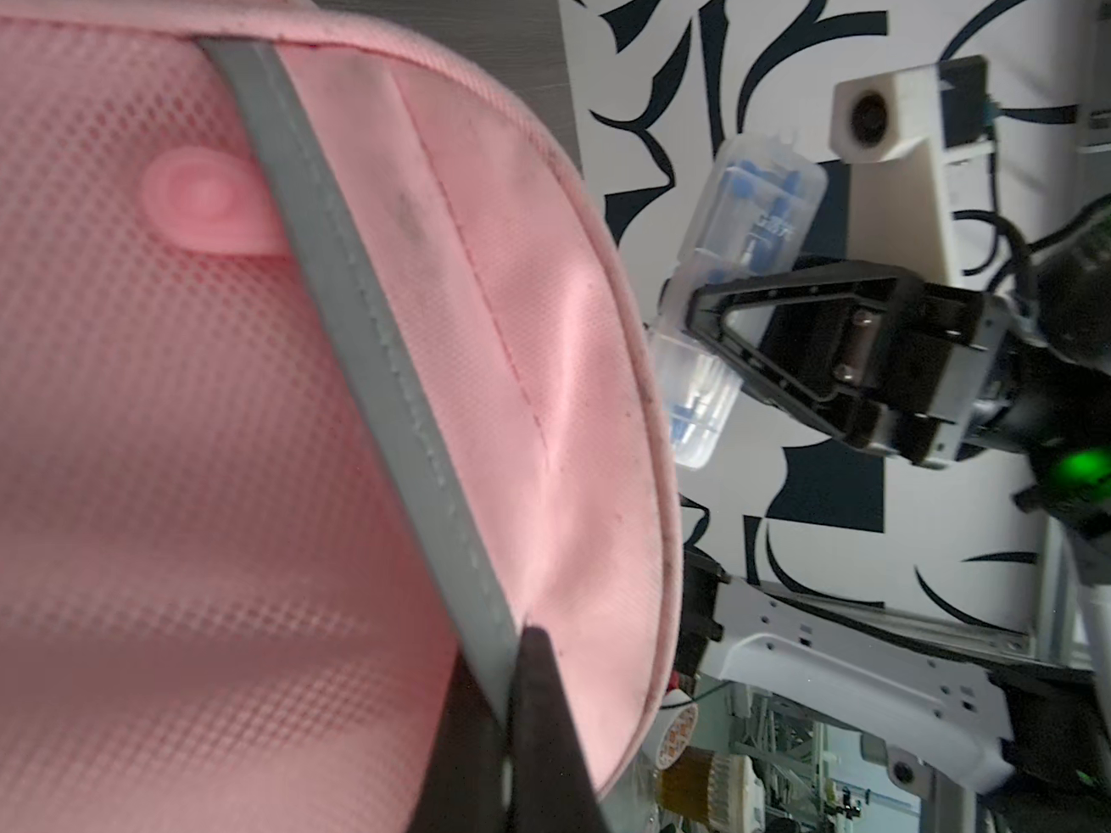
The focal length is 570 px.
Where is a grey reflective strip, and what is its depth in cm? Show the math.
Pixel: (352, 280)
Edges: (236, 39), (511, 675)
Size in pixels = sqrt((511 - 236)^2 + (675 - 39)^2) = 693 px
Real size: about 8.1 cm
Depth = focal length * real size / size in pixels = 570 * 8.1 / 693 = 6.7 cm
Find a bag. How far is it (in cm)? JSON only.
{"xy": [182, 191], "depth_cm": 7.1}
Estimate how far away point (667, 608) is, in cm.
11.2
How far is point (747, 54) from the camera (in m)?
0.587
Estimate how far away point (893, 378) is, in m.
0.214
